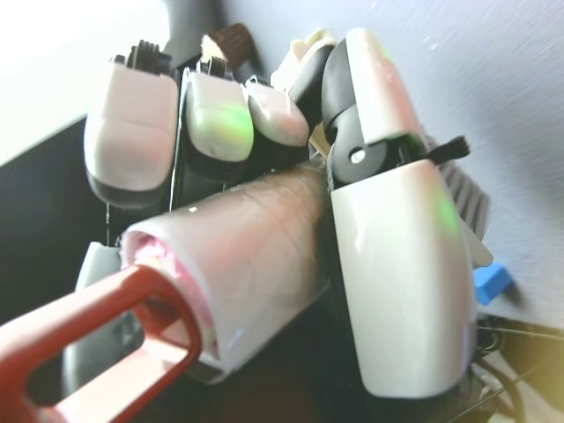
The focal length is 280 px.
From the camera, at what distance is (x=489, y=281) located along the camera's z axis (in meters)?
0.30

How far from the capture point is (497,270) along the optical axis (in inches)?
11.94

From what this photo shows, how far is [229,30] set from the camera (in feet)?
1.66
